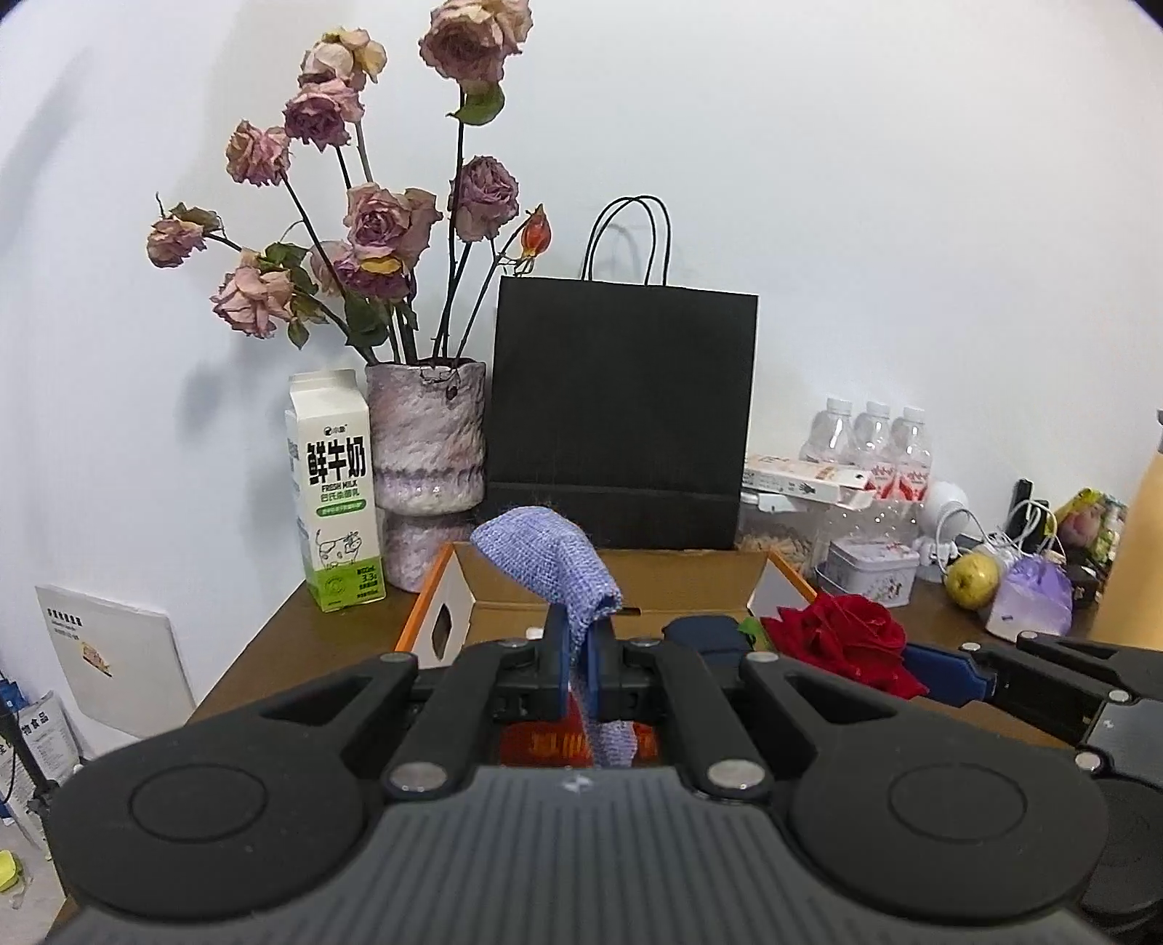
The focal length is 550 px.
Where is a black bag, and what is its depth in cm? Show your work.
Location: (624, 414)
Opposite edges: (603, 547), (631, 284)
Apparent size = √((631 − 603)² + (547 − 284)²) = 264 px
Real size ≈ 25.9 cm
Distance from the camera = focal length × real size ÷ apparent size = 550 × 25.9 ÷ 264 = 54.0 cm
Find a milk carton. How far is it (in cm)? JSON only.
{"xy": [335, 495], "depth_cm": 47.5}
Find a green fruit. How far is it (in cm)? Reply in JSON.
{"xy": [975, 577], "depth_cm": 51.2}
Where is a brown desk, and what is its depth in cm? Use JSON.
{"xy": [290, 640], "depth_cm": 43.5}
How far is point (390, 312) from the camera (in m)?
0.452
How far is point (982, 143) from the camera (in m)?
0.519
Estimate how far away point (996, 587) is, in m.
0.496
